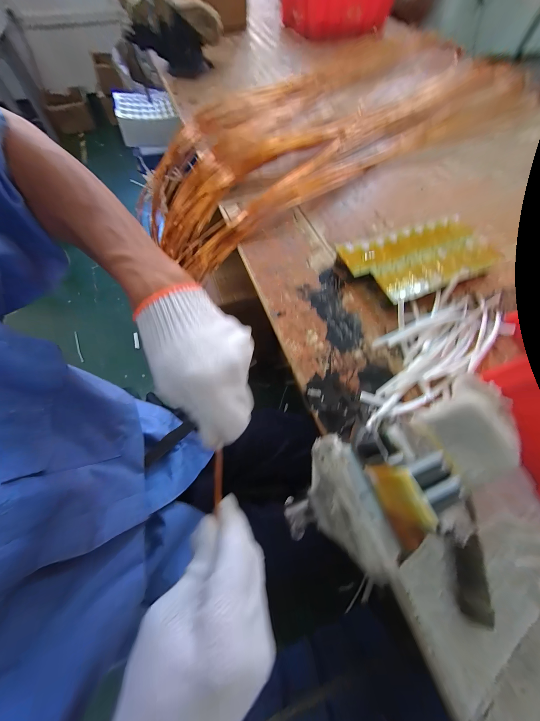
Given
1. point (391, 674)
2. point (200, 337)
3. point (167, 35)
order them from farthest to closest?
point (167, 35) → point (391, 674) → point (200, 337)

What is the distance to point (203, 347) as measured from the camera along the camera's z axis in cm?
18.4

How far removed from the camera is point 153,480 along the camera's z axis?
1.202ft

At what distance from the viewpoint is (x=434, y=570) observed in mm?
273

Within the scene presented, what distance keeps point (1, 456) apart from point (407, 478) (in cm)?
30.6

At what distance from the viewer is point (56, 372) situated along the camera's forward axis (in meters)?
0.235

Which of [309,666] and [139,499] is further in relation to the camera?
[309,666]

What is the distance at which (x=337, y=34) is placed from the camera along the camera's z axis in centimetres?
99.8

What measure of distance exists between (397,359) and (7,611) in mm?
506

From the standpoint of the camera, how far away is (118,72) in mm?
1686

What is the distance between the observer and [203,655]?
0.415ft

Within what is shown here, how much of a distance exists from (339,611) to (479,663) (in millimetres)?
875

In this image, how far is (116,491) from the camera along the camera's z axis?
0.284 metres

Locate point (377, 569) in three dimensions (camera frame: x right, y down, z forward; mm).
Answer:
(83, 161, 177)

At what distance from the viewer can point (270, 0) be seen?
1.192 metres

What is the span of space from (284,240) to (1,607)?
1.922ft

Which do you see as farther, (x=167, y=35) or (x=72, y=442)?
(x=167, y=35)

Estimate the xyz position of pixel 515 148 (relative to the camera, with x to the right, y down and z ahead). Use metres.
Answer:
(0.749, -0.644, 0.702)

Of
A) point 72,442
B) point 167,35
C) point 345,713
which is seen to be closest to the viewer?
point 72,442

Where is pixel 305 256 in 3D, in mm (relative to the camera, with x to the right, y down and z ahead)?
(72, -211, 470)

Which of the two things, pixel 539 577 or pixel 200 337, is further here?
pixel 539 577

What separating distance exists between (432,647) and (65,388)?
1.600 feet

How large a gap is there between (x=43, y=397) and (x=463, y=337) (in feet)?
1.927
